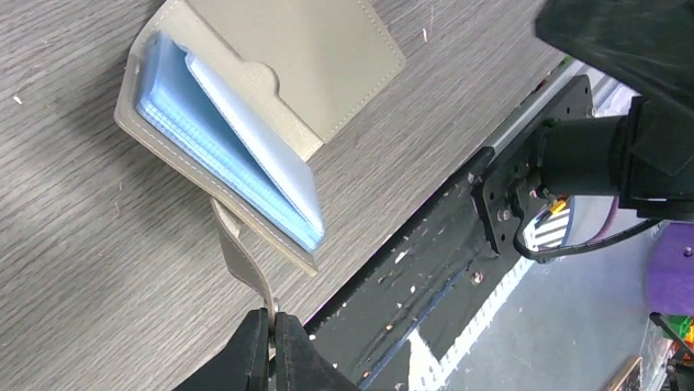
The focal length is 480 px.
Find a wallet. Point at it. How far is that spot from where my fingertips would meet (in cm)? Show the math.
Where the fingertips would meet: pixel (267, 321), depth ~ 14.9 cm
Wallet: pixel (256, 71), depth ~ 21.8 cm
Ahead = object depth - fingertip depth = 21.8 - 14.9 = 6.9 cm
Right of the fingertips ~ -0.7 cm
Down from the fingertips ~ -10.6 cm
Total distance = sqrt(ahead**2 + right**2 + down**2) = sqrt(6.9**2 + (-0.7)**2 + (-10.6)**2) = 12.7 cm
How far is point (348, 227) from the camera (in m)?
0.292
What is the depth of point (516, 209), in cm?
38.7
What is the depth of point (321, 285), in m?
0.283
